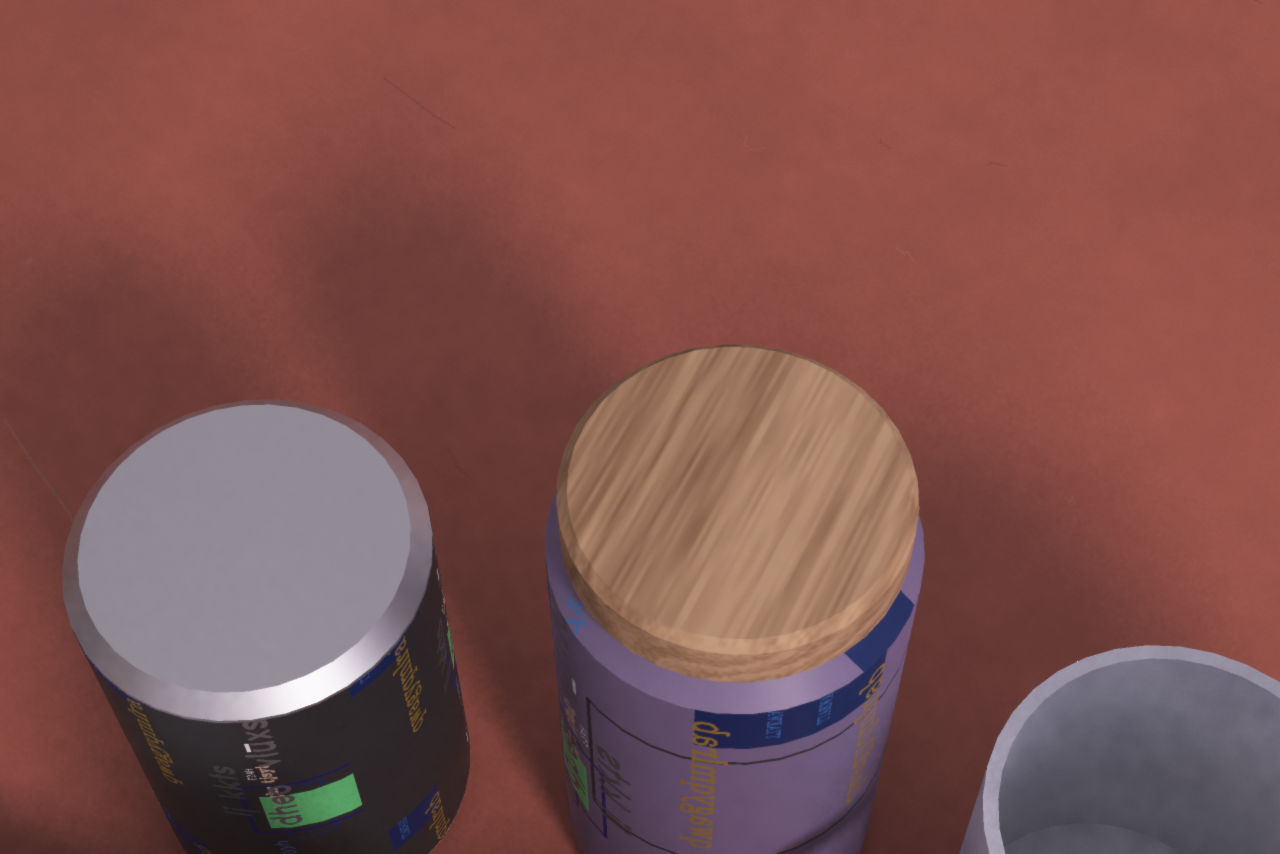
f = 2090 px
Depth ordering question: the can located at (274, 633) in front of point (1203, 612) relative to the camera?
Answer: Yes
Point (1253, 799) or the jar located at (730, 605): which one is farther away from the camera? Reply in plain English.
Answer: Of point (1253, 799) and the jar located at (730, 605), the camera is farther from point (1253, 799).
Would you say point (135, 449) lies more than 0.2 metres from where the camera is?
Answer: Yes
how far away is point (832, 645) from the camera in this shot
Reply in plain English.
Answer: Point (832, 645) is at a depth of 0.372 metres.
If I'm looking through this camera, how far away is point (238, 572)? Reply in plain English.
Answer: The camera sees point (238, 572) at a depth of 0.413 metres.
